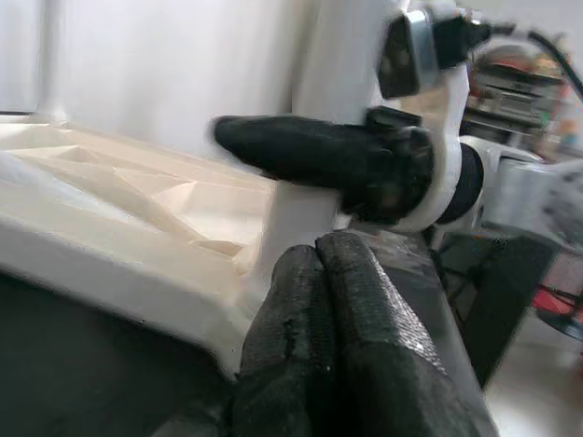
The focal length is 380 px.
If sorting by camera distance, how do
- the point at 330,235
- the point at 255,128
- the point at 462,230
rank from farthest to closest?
the point at 462,230 → the point at 255,128 → the point at 330,235

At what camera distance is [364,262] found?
7.5 cm

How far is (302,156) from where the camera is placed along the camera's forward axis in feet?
0.572

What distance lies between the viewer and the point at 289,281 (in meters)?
0.074

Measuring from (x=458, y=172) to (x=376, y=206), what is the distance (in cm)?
5.3

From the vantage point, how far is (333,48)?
0.589ft

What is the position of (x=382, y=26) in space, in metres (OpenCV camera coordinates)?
(0.043, -0.091, 0.180)

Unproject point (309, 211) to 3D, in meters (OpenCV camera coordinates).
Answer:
(0.009, -0.004, 0.198)

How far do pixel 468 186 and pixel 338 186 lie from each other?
3.60 inches

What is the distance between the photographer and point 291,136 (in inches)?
6.79

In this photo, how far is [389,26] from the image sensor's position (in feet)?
0.603

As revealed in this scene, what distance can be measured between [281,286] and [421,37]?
16.2 cm

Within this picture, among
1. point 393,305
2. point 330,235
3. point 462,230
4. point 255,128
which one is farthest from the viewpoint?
point 462,230

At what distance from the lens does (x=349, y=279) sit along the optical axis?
7.0 centimetres

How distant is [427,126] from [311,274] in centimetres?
16.7

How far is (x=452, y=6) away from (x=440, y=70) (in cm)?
2.9

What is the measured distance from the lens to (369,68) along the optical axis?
185 millimetres

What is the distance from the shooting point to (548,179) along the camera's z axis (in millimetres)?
232

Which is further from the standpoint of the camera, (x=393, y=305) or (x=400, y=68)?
(x=400, y=68)

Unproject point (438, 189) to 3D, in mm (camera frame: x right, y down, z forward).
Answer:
(80, -16, 208)

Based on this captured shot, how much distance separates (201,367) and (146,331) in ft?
0.151

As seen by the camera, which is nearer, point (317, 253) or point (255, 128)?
point (317, 253)

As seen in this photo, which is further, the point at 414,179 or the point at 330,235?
the point at 414,179
